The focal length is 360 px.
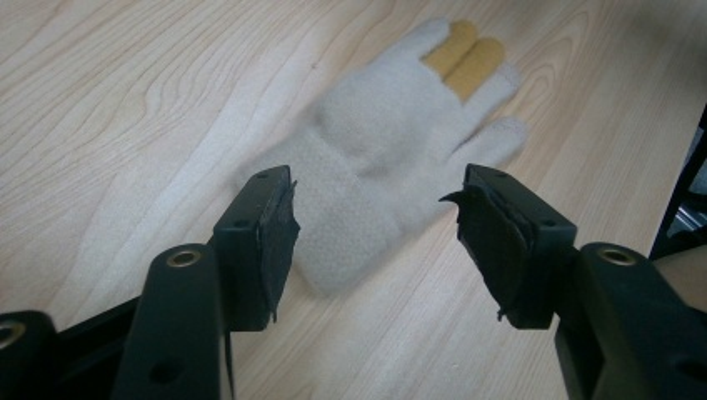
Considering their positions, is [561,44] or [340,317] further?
[561,44]

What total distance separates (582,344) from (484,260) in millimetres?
31

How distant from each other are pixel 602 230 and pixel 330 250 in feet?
0.571

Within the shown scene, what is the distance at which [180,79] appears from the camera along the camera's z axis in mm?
196

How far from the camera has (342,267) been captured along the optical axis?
0.574 feet

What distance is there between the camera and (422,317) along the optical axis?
0.598ft

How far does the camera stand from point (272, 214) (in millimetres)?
87

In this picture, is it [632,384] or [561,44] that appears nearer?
[632,384]

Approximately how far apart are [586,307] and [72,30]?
0.255 m

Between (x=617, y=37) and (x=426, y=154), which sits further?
(x=617, y=37)

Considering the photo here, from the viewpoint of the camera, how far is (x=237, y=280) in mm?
78

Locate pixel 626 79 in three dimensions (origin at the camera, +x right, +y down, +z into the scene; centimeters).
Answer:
(20.9, -9.3, 27.5)

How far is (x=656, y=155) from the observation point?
0.256 m

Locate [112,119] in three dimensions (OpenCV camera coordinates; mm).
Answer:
(-121, -41, 181)

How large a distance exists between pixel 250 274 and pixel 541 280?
0.207 feet

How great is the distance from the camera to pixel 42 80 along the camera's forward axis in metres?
0.180

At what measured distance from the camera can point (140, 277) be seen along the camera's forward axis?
16.0cm
